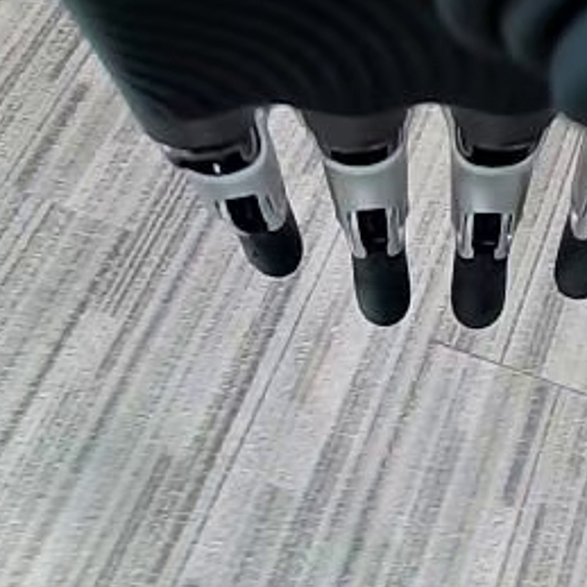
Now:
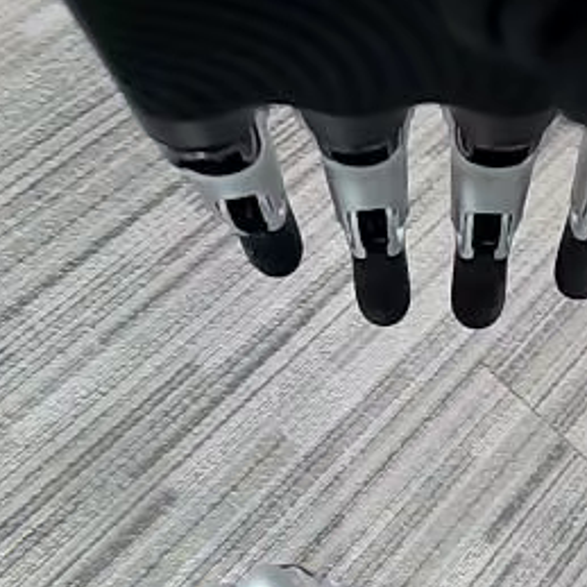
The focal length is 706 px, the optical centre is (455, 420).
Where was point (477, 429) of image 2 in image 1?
[455, 405]
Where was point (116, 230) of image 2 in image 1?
[44, 364]
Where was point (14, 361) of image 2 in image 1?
[0, 522]
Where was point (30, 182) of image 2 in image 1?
out of view
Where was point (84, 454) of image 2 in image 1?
[98, 580]
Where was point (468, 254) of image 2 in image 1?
on the gripper
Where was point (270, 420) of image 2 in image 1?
[257, 478]
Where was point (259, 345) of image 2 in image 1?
[218, 413]
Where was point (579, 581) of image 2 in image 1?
out of view
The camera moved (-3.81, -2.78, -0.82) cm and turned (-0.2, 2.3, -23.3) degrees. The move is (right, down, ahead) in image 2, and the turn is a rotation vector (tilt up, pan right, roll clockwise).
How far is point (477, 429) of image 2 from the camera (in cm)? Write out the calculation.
Match in image 1: (455, 405)
Lens distortion: small
Corrected for the turn = (455, 405) rotated by (0.2, -2.3, 23.3) degrees = (434, 398)
Disparity in x = 434 - 477 = -43 px
Pixels from centre = 434 - 455 = -21 px
Depth = (focal length * move right - pixels from centre * move ahead) / disparity = (706 * (-3.81) - (-21) * (-0.82)) / (-43) = (-2689.86 - 17.22) / (-43) = -2707.08 / (-43) = 63.0 cm
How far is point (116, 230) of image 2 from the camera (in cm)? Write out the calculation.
Match in image 1: (44, 364)
Lens distortion: small
Corrected for the turn = (44, 364) rotated by (0.2, -2.3, 23.3) degrees = (64, 193)
Disparity in x = 64 - 116 = -52 px
Pixels from centre = 64 - 455 = -391 px
Depth = (focal length * move right - pixels from centre * move ahead) / disparity = (706 * (-3.81) - (-391) * (-0.82)) / (-52) = (-2689.86 - 320.62) / (-52) = -3010.48 / (-52) = 57.9 cm
